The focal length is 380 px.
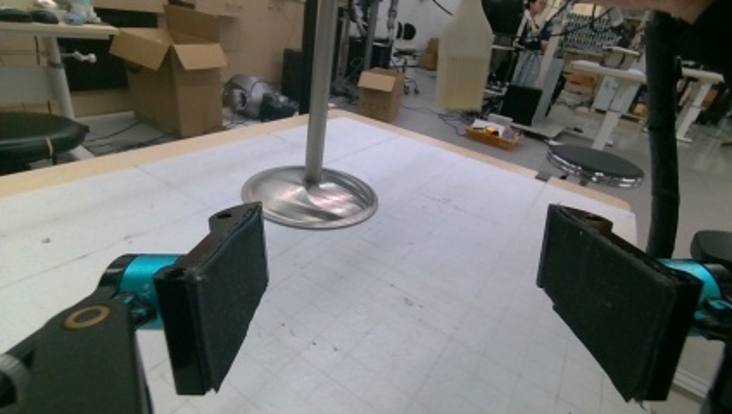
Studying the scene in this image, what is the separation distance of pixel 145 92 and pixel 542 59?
320.5 centimetres

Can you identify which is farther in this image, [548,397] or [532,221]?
[532,221]

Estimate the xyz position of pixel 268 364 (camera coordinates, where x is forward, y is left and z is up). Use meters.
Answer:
(0.222, 0.058, -0.094)

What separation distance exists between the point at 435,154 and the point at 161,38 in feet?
7.116

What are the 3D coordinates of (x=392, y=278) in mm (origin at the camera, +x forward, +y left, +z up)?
(310, -22, -59)

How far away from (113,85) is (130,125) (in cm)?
27.7

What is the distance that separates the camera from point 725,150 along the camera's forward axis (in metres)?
3.745

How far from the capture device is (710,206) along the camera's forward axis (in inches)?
95.22

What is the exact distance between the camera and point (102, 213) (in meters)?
0.333

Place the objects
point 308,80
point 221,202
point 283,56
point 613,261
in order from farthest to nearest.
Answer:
point 283,56 > point 308,80 > point 221,202 > point 613,261

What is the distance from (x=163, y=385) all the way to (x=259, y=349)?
0.177 ft

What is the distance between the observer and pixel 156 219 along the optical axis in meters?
0.334

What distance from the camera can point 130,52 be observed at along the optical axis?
203.6 centimetres

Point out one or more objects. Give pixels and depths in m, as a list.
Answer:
- stand (309, 197): 0.401 m

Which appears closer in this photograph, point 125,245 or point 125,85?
point 125,245

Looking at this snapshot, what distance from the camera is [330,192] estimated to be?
0.418 metres

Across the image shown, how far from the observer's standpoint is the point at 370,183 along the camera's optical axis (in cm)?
46.8

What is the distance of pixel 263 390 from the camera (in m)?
0.207
